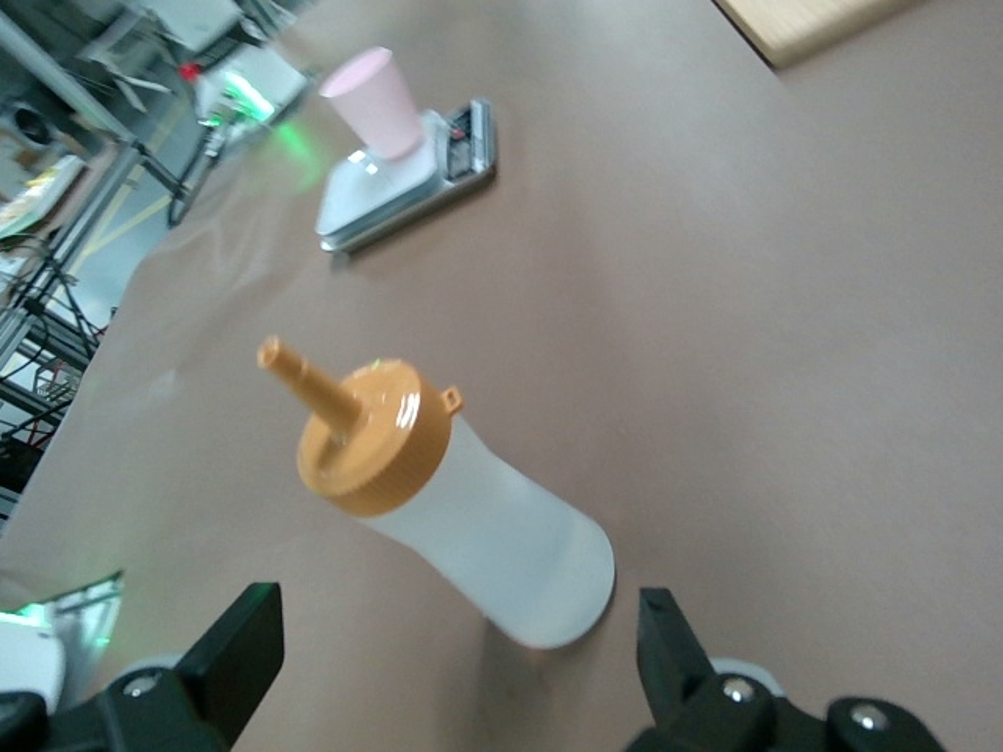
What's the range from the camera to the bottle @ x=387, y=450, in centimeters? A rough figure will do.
19 centimeters

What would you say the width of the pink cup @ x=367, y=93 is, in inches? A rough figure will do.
3 inches

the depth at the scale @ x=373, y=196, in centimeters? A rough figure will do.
60 centimeters

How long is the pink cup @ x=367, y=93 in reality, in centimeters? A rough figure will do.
11 centimeters

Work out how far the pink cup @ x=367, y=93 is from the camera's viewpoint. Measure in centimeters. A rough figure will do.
56 centimeters

